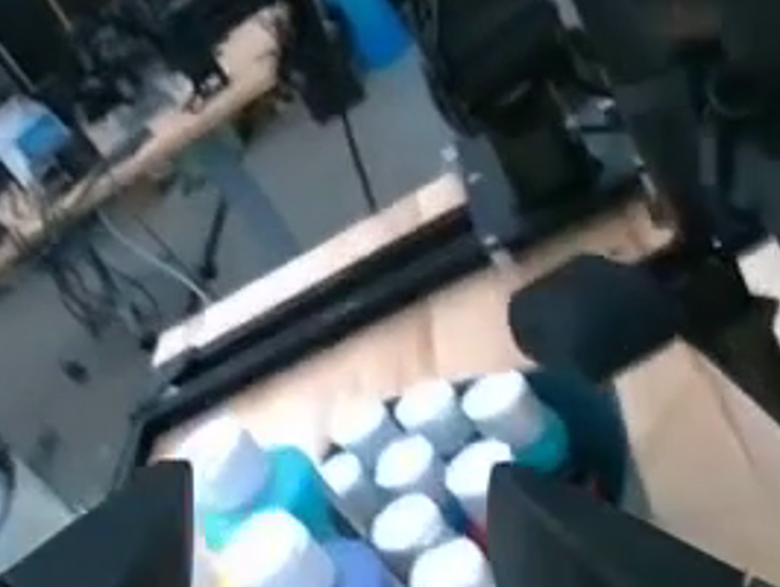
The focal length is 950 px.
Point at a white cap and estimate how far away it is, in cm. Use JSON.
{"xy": [274, 562], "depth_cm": 27.2}
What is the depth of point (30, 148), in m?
2.347
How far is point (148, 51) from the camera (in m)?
2.101
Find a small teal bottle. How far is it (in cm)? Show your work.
Pixel: (502, 406)
Edge pixels: (480, 379), (559, 470)
Size in the image = sqrt((559 - 480)^2 + (470 - 379)^2) = 121 px
Actual size: about 4.8 cm
Depth = focal length * actual size / size in the image = 950 * 4.8 / 121 = 37.7 cm
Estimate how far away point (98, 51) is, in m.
2.152
